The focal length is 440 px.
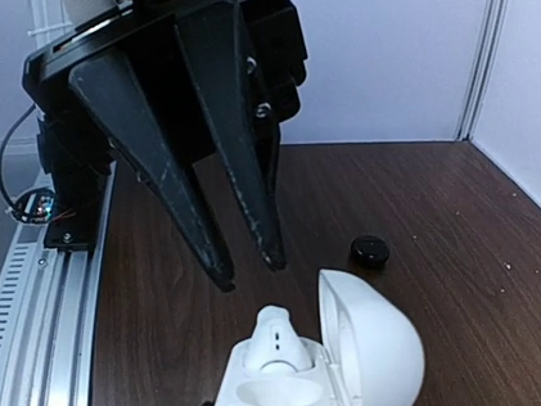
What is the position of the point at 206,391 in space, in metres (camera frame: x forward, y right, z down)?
(0.374, -0.059, 0.173)

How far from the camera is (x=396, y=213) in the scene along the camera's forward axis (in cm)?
62.3

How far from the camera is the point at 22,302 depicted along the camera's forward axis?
0.43m

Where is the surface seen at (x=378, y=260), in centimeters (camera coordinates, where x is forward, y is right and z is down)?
(52.0, 13.2, 7.0)

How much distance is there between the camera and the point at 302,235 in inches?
22.44

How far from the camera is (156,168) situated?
11.2 centimetres

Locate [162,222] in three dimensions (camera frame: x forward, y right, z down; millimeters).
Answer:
(569, -143, 27)

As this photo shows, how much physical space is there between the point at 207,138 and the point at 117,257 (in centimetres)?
38.3

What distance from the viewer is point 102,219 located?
565 mm

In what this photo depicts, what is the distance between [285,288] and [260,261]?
5.2 centimetres

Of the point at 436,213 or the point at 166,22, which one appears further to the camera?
the point at 436,213

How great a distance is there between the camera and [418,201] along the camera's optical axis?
2.148ft

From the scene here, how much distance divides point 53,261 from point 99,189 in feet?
0.51

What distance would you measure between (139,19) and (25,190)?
0.58m

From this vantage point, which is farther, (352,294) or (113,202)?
(113,202)

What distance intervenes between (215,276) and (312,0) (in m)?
0.69

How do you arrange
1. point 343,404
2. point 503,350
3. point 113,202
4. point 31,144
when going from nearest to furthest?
point 343,404, point 503,350, point 113,202, point 31,144

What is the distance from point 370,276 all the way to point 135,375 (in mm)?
291

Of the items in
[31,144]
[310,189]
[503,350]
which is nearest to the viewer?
[503,350]

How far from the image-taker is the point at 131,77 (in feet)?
0.39

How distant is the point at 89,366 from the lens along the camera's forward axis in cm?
37.9

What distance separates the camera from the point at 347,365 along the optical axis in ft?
0.27

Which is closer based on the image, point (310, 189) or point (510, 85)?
point (310, 189)
